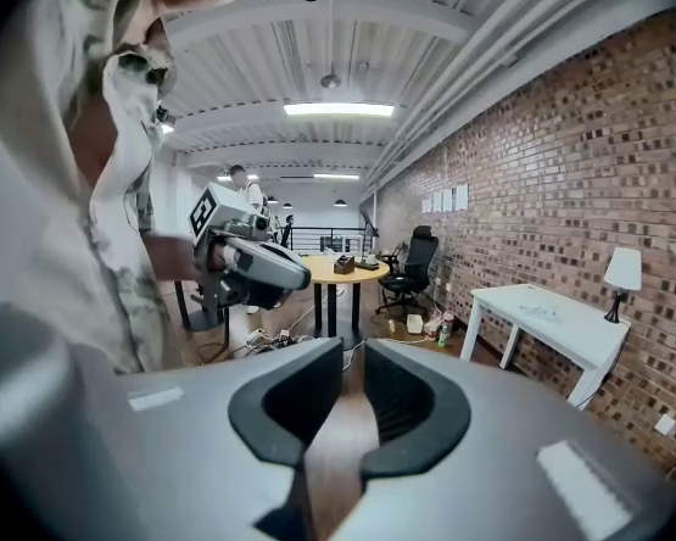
sensor-to-point at 383,138 distance ... 3.1 m
depth margin the point at 347,301 over the point at 340,332 ... 0.7 m
distance camera to the point at 369,107 ... 1.4 m
sensor-to-point at 467,338 distance ... 1.0 m
distance between the point at 369,107 and the point at 467,338 ... 2.2 m
the point at 236,150 depth ... 3.5 m
measured depth of the point at 255,226 ... 0.2 m
the point at 383,138 ↔ the point at 340,332 distance ... 3.7 m
